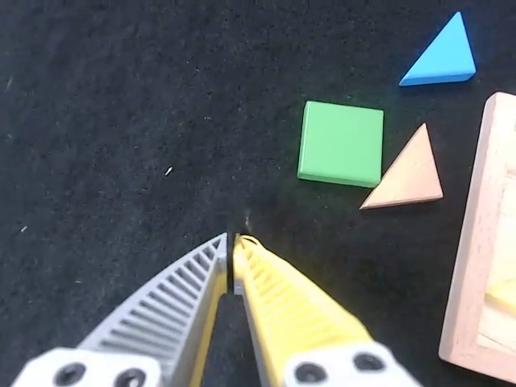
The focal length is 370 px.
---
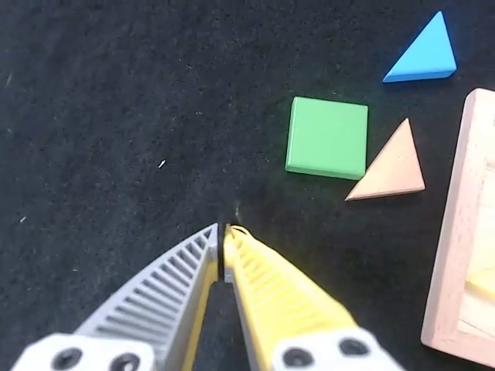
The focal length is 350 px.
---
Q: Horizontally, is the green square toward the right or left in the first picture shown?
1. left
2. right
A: 2.
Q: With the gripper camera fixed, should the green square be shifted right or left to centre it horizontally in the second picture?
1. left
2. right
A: 1.
